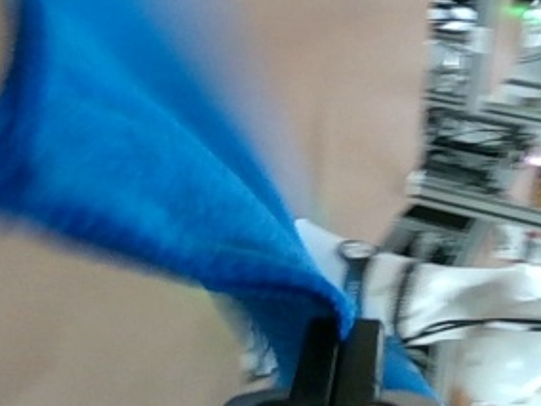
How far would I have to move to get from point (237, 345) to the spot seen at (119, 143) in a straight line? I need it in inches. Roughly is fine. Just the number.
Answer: 34
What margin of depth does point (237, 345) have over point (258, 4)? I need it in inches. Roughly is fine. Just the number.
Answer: 7
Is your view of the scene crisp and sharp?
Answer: No, the image is blurry, especially towards the left side.
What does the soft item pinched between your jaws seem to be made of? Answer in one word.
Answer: Fabric
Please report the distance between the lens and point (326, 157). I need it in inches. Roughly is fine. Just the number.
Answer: 46
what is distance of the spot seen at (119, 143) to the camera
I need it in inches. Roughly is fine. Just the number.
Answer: 8
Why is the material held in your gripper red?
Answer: The material in your gripper is actually blue, not red.
